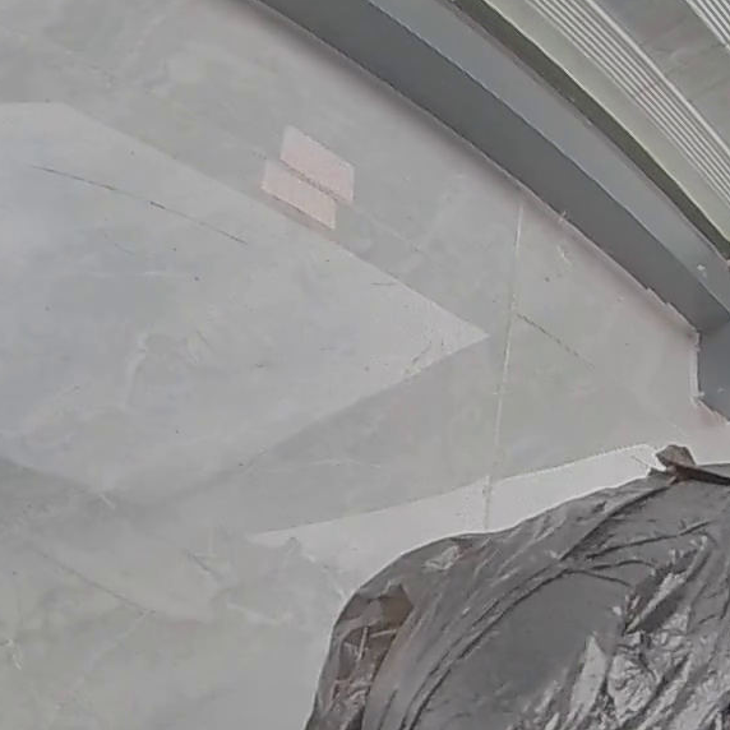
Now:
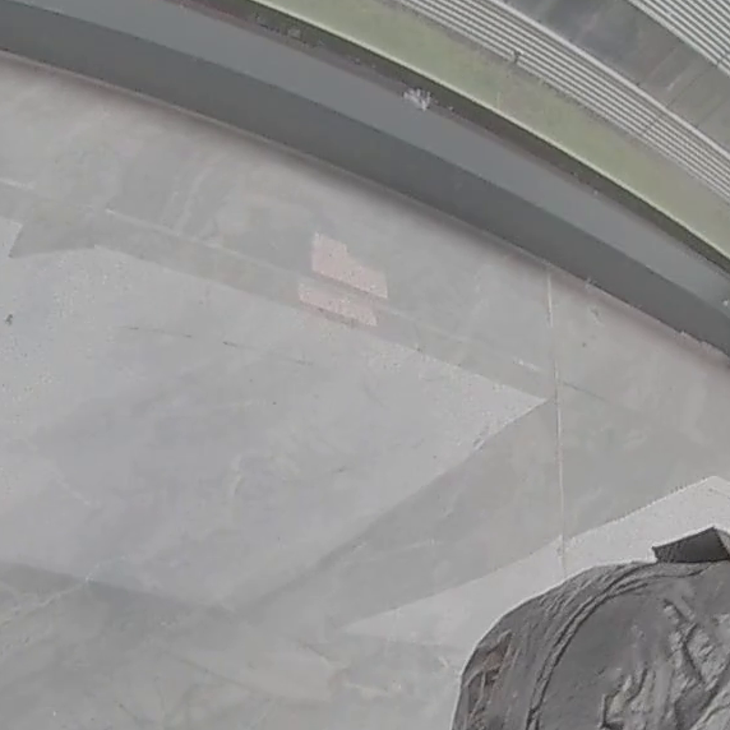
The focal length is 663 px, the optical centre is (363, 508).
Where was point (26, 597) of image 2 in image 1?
out of view
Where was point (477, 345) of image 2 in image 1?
[434, 257]
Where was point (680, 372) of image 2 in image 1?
[639, 330]
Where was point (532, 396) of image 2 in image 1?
[483, 323]
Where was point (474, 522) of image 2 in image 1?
[397, 447]
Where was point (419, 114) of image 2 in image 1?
out of view
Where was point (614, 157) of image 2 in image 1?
[615, 93]
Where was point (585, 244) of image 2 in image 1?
[567, 175]
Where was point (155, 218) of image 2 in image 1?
[98, 54]
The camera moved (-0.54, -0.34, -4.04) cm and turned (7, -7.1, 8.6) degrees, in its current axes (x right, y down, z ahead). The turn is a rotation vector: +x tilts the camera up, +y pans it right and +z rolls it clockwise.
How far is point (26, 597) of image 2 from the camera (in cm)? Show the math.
Same point in image 1: out of view, so can't triangulate
Depth ≈ 29.2 cm
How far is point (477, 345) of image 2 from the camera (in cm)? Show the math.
Same point in image 1: (434, 257)
Lens distortion: too large to triangulate
Depth ≈ 45.7 cm
